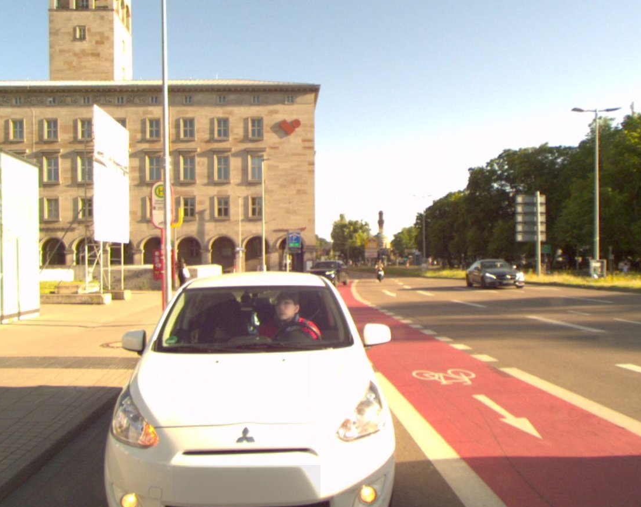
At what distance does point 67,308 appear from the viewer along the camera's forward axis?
58.0 ft

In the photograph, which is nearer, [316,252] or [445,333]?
[445,333]

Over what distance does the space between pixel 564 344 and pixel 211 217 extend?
1908 inches

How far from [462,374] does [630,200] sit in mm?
63244

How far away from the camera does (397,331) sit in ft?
40.2

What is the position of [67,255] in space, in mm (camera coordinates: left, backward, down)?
(31186, -63339, 249)

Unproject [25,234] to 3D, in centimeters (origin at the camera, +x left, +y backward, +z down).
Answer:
(774, -1346, -48)

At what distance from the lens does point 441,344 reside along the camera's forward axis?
10.4 metres

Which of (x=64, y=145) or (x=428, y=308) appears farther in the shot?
(x=64, y=145)

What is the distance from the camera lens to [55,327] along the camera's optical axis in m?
12.4

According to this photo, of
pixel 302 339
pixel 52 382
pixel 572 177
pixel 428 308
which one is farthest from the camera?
pixel 572 177

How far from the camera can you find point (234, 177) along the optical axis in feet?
183

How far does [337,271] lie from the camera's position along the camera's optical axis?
1310 inches

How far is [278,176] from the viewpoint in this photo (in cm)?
5606

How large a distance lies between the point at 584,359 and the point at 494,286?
65.8 feet

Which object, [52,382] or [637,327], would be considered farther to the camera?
[637,327]

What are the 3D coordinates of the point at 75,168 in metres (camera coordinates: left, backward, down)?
(25.83, -54.38, -8.85)

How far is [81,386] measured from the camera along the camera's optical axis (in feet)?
22.1

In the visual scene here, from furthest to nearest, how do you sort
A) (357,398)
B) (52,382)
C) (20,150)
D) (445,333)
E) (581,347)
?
(20,150) → (445,333) → (581,347) → (52,382) → (357,398)

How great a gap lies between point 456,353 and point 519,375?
1.74 metres

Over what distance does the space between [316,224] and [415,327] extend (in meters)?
43.8

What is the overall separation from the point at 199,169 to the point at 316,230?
45.3 feet

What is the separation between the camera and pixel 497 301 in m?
19.5
